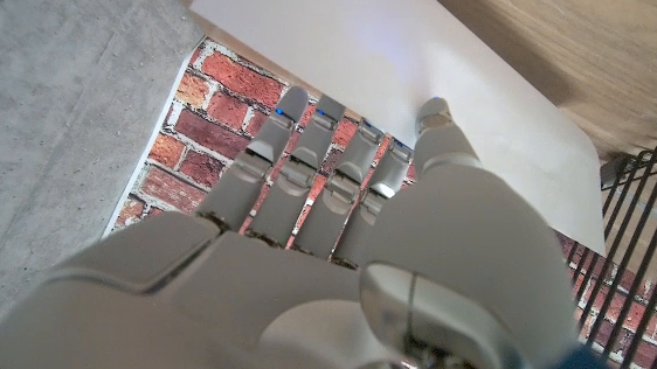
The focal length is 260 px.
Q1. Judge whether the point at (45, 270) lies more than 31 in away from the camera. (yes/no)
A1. no

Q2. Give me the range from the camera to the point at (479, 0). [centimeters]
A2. 19 cm

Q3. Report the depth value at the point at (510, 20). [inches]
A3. 7 in

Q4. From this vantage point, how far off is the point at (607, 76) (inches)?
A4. 7 in

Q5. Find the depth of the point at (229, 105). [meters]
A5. 0.59 m

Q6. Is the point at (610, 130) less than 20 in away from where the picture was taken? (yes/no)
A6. yes

